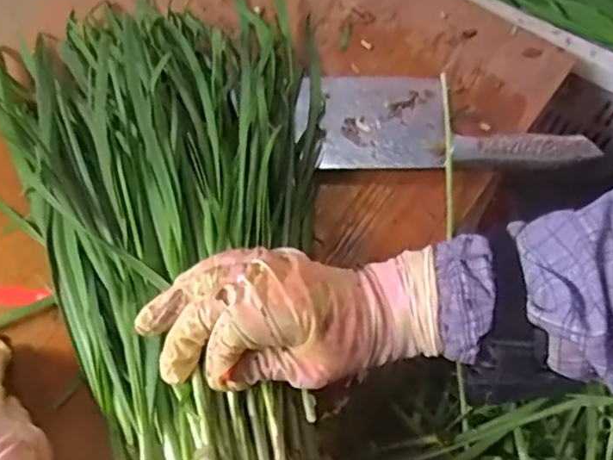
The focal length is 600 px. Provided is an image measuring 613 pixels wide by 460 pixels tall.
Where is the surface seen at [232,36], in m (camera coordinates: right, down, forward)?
(-0.067, -0.174, 0.543)

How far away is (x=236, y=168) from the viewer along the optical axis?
42.2 cm

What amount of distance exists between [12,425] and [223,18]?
1.259ft

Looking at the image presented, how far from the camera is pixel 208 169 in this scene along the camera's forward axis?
41.9 cm

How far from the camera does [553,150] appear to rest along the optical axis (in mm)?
471

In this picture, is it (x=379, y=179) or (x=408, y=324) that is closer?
(x=408, y=324)

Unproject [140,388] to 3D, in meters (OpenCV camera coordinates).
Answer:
(-0.099, 0.094, 0.356)

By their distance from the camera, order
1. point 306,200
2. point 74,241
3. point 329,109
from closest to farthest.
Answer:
1. point 74,241
2. point 306,200
3. point 329,109

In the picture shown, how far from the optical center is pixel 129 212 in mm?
405

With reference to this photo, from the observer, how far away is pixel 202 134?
16.96 inches

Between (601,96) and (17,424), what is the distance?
0.561m

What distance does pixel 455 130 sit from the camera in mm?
502

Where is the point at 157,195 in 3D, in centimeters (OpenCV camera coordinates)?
(-10.1, -2.4, 40.5)

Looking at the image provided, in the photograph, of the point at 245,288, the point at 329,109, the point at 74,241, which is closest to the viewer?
the point at 245,288

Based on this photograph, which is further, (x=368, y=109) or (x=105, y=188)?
(x=368, y=109)

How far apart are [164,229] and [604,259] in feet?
0.856

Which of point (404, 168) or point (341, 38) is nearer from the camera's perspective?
point (404, 168)

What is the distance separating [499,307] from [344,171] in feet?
0.584

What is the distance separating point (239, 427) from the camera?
1.142ft

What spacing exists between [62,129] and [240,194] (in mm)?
154

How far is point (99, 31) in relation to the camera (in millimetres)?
516

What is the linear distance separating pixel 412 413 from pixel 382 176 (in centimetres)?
19.0

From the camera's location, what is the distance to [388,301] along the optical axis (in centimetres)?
35.8
